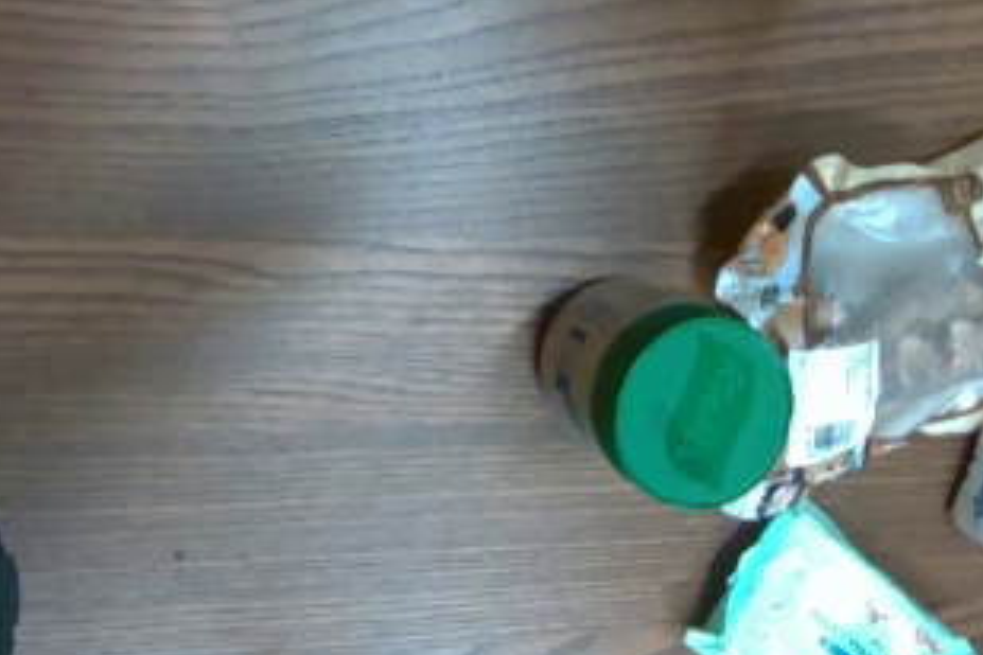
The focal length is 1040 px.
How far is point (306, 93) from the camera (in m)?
0.375
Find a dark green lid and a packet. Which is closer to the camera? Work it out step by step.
Dark green lid: at (695, 405), depth ~ 33.8 cm
Packet: at (822, 634), depth ~ 43.5 cm
Comparison: 33.8 < 43.5
Closer: dark green lid
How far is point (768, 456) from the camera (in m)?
0.347
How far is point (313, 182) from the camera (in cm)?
37.9
